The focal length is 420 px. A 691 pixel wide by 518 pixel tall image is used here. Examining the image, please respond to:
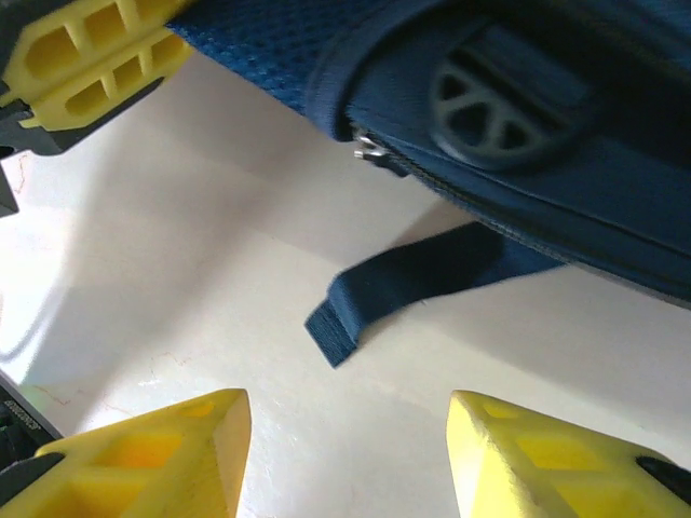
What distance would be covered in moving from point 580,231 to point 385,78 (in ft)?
0.164

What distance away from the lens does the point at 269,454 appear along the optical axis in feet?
0.689

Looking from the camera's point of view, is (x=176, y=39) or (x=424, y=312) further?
(x=424, y=312)

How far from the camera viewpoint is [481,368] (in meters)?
0.161

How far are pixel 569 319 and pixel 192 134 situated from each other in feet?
0.671

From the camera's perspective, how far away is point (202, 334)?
23.1cm

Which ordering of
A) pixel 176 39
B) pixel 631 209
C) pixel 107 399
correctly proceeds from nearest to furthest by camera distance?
pixel 631 209 < pixel 176 39 < pixel 107 399

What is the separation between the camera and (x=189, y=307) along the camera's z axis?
0.774 ft

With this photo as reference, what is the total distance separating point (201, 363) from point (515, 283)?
16.8 centimetres

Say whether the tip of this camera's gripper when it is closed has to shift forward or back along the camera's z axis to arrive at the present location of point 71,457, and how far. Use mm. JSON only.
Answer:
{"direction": "back", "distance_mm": 30}

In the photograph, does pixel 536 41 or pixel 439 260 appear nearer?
pixel 536 41

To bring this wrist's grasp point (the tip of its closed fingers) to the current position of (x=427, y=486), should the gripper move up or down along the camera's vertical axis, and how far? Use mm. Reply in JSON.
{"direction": "down", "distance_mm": 59}

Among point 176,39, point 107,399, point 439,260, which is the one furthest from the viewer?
point 107,399

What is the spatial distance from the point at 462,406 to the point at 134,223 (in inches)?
9.30

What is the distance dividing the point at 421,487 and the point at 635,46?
16.5cm

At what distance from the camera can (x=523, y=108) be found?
83 mm

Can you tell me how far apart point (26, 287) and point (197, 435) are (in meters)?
0.331

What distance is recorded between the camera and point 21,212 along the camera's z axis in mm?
323

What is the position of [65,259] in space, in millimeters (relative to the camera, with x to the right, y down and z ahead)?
(-195, 2, 295)

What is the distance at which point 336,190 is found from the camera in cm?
19.0

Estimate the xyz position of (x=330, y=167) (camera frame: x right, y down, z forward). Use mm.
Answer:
(-5, -40, 191)

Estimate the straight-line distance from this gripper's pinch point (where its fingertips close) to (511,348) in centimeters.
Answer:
8.6

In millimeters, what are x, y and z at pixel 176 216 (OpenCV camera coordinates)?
(-94, -23, 240)

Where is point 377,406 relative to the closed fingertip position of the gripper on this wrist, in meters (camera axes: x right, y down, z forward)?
(0.014, 0.030, 0.088)

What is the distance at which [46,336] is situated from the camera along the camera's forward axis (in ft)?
1.010

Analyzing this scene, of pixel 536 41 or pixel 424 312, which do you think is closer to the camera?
pixel 536 41

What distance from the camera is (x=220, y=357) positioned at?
0.738ft
